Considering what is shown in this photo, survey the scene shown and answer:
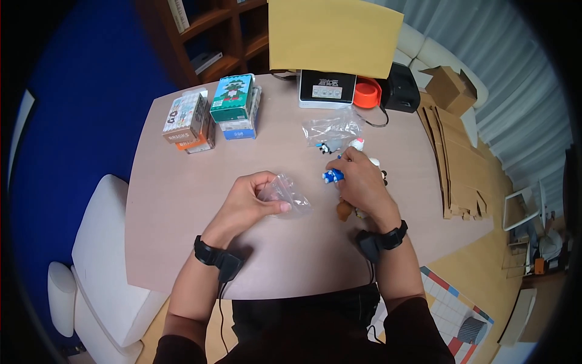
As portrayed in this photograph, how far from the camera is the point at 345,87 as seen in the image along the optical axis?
43.1cm

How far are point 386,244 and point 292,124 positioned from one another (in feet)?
1.18

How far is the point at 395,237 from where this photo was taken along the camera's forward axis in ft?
0.96

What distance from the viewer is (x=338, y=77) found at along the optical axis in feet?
1.35

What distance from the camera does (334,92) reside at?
1.461 ft

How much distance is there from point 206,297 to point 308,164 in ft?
1.19

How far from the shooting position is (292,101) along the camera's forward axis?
0.49 meters

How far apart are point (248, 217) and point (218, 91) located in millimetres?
291

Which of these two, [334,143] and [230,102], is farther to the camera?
[334,143]

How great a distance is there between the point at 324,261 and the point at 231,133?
36.7 centimetres

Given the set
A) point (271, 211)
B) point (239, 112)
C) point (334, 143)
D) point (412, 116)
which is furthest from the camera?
point (412, 116)

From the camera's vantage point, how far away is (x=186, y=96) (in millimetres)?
350

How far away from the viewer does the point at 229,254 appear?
0.28m

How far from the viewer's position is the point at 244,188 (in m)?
0.31

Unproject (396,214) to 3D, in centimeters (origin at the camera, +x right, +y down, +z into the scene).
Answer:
(18.7, 4.4, 30.2)

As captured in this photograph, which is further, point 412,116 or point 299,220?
point 412,116

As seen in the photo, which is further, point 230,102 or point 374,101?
point 374,101

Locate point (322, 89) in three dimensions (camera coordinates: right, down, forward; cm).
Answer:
(7.6, -26.6, 43.9)

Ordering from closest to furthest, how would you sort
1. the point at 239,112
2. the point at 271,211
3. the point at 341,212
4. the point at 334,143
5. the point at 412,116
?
the point at 271,211
the point at 239,112
the point at 341,212
the point at 334,143
the point at 412,116

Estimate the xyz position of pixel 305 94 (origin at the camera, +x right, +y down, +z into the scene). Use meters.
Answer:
(0.034, -0.254, 0.451)

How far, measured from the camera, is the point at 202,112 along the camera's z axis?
37.8cm

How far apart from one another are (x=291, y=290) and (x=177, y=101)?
1.653ft

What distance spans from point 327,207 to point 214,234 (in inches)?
9.55
